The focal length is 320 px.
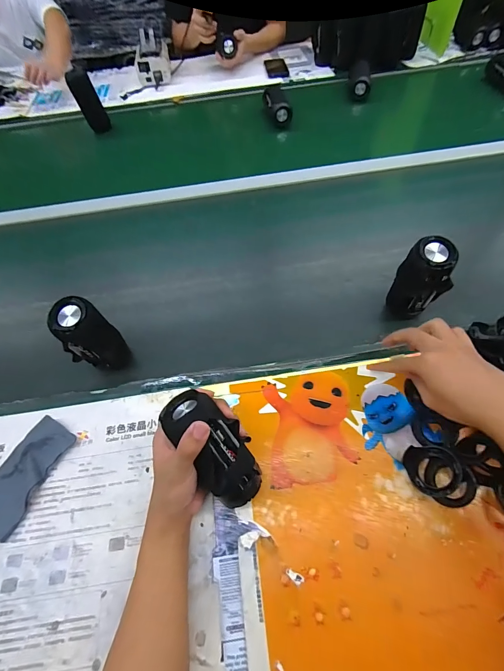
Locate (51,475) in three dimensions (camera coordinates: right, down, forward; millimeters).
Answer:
(-287, 201, 461)

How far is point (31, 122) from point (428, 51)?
1.45 metres

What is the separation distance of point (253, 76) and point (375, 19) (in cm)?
44.0

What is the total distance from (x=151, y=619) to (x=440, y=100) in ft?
5.59

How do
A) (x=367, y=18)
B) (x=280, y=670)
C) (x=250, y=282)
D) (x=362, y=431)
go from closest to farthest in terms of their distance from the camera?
1. (x=280, y=670)
2. (x=362, y=431)
3. (x=250, y=282)
4. (x=367, y=18)

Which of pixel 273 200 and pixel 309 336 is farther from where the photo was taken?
pixel 273 200

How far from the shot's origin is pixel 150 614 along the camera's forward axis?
0.33m

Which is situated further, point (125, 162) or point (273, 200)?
point (125, 162)

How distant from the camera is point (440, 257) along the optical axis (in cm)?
47.0

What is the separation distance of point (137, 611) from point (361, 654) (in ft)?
0.79

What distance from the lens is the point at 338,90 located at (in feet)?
3.52

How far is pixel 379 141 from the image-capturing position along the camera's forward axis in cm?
133.9

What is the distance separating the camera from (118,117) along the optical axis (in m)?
1.10

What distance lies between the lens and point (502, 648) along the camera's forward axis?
0.33m

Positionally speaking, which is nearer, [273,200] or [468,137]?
[273,200]

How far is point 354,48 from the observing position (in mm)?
1130

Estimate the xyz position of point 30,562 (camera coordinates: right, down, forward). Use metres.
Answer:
(-0.283, 0.291, 0.413)

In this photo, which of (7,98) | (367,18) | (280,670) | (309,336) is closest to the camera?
(280,670)

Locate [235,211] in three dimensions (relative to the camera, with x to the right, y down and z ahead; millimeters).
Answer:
(-37, -286, 742)

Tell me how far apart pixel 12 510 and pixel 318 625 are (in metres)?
0.41

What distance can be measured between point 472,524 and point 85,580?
0.49 metres

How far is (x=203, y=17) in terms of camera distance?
1.12m

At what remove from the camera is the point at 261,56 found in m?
1.33
